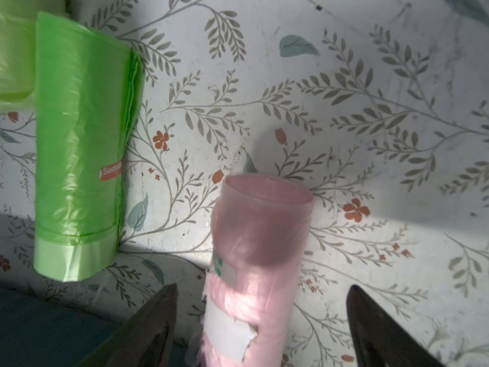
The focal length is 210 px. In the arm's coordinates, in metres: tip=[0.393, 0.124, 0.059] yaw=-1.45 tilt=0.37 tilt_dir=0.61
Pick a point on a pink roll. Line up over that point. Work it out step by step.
Pink roll: pixel (258, 254)
Where the gripper would land: (265, 295)
Gap right in the picture ≈ -0.004 m
Gap up in the picture ≈ 0.020 m
Picture right, in the arm's axes = (cos(yaw), sin(yaw)) = (cos(-1.45), sin(-1.45)) = (0.121, -0.993)
Picture up, in the arm's axes = (-sin(yaw), cos(yaw)) = (0.993, 0.121)
Move = gap right * picture right + gap up * picture up = -0.004 * (0.121, -0.993) + 0.020 * (0.993, 0.121) = (0.019, 0.006) m
Target = tip + move = (0.393, 0.124) + (0.019, 0.006) = (0.412, 0.130) m
Length of the move = sqrt(0.019^2 + 0.006^2) = 0.01992 m
Lined up before the move (within 0.02 m)? 0.01992 < 0.02, so yes
